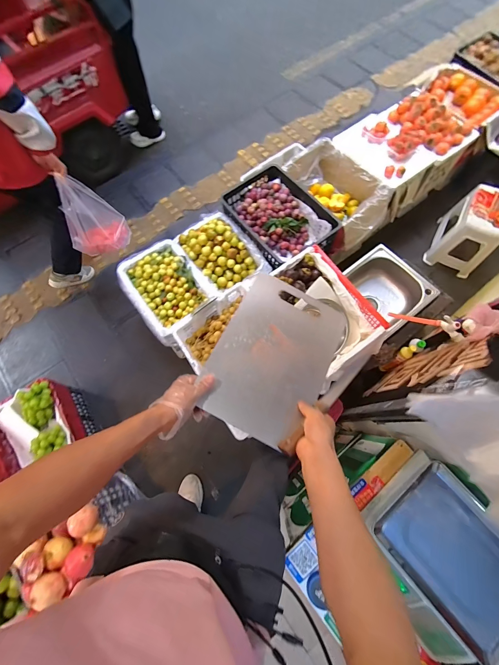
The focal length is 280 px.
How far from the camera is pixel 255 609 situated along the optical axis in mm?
487

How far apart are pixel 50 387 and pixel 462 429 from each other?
4.849ft

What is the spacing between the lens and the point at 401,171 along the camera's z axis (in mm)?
1396

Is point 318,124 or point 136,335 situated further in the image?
point 318,124

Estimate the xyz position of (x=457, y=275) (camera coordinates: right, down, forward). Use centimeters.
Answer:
(125.3, -34.2, 168.8)

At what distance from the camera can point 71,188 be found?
1.226 meters

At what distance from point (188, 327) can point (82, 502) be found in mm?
783

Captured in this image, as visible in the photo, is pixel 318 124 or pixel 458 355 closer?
pixel 458 355

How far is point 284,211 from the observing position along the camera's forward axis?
1363 mm

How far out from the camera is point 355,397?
1.587 metres

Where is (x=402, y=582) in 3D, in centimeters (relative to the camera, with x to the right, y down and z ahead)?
(35.3, 57.7, 64.8)

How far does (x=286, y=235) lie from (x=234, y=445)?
1068mm

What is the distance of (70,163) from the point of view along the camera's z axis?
6.380 feet

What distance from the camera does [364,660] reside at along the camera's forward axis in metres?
0.304

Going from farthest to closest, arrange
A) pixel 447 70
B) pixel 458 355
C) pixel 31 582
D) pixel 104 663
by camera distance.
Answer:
pixel 447 70 > pixel 31 582 > pixel 458 355 > pixel 104 663

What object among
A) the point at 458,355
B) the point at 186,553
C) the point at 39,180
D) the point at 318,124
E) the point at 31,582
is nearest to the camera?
the point at 186,553

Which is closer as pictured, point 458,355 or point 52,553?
point 458,355

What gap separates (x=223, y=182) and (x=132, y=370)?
4.722 feet

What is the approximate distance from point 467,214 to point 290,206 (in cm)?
94.5

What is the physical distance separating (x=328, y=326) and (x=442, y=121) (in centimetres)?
162.2

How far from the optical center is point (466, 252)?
5.216 ft

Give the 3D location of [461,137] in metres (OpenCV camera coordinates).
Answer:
(1.105, -1.018, 1.466)

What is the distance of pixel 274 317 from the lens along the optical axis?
63.5cm
